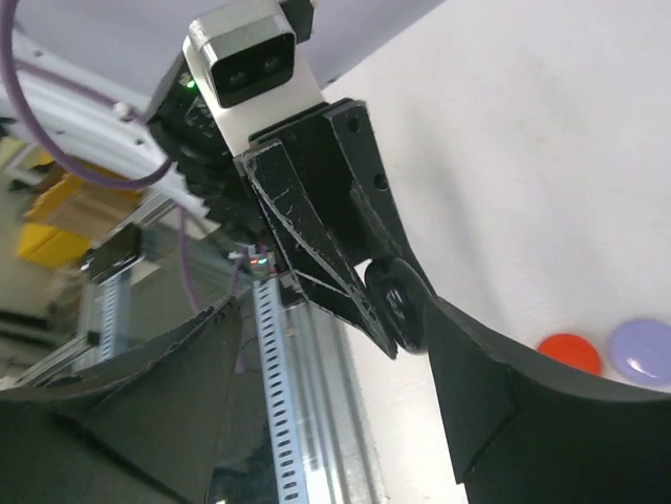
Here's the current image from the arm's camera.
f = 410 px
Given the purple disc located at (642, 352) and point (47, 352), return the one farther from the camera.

point (47, 352)

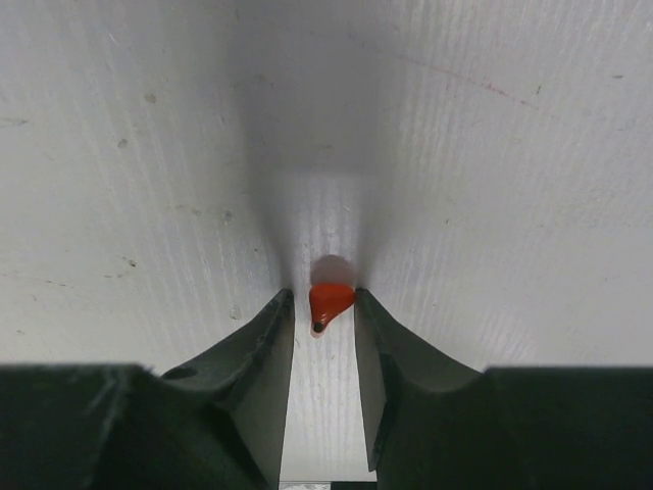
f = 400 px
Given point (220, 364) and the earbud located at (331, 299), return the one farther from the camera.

the earbud located at (331, 299)

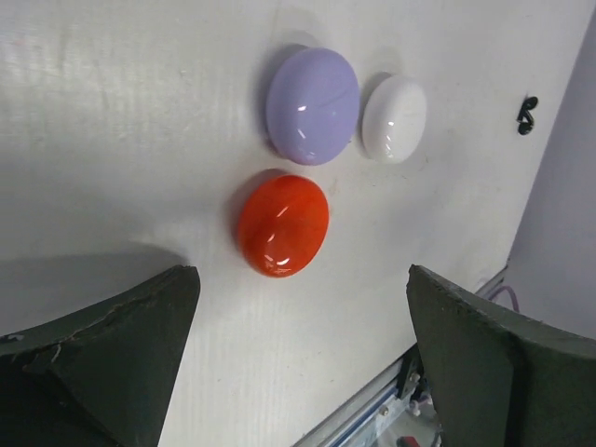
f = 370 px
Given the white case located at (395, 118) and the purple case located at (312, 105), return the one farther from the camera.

the white case

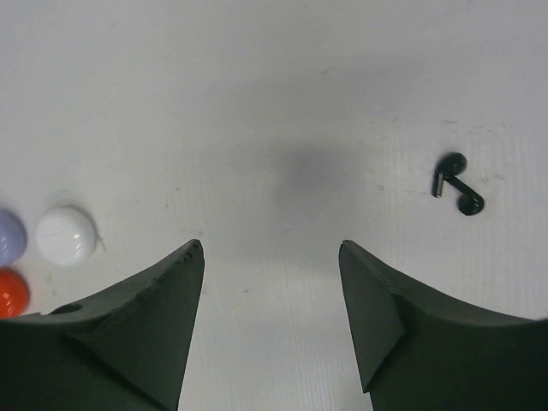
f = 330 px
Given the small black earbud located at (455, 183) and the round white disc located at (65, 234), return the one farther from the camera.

the round white disc

